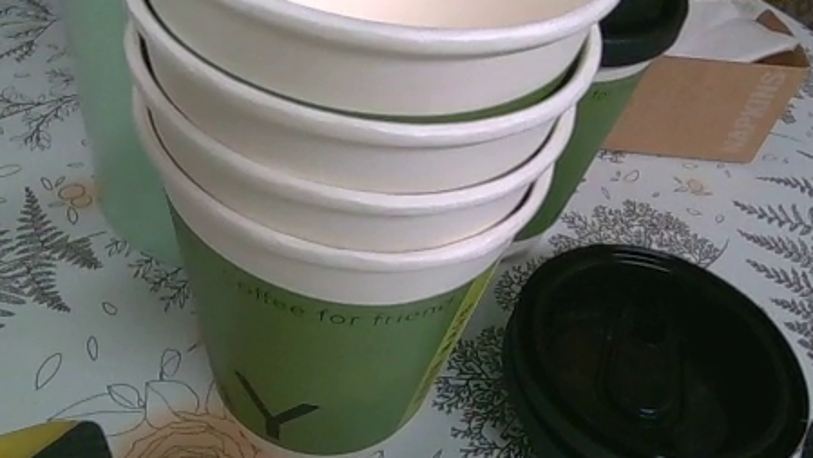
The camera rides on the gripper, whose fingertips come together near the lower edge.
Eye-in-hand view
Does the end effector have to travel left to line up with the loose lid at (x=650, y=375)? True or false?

false

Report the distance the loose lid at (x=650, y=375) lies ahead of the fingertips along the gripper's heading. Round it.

Approx. 4 inches.

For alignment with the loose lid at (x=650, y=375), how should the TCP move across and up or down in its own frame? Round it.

Right: 3 inches, down: 3 inches.

